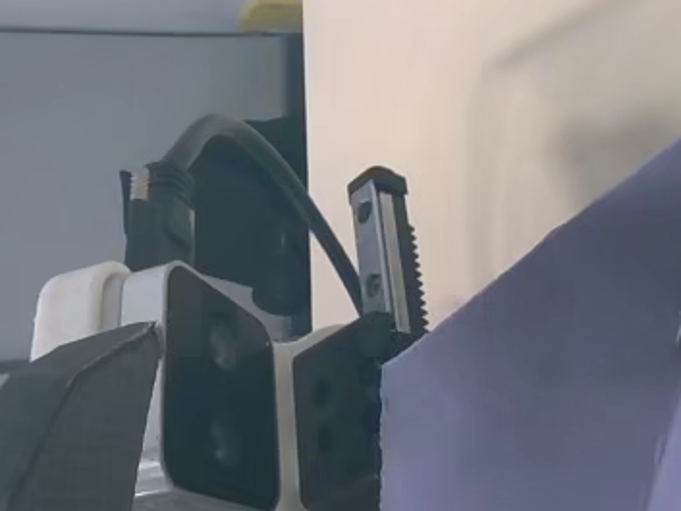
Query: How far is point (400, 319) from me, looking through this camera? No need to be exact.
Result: About 17 centimetres.
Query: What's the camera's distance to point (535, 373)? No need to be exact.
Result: About 11 centimetres.
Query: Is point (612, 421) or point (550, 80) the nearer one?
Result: Point (612, 421).
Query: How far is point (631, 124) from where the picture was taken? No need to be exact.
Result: About 18 centimetres.
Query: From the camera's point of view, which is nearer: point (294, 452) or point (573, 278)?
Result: Point (573, 278).
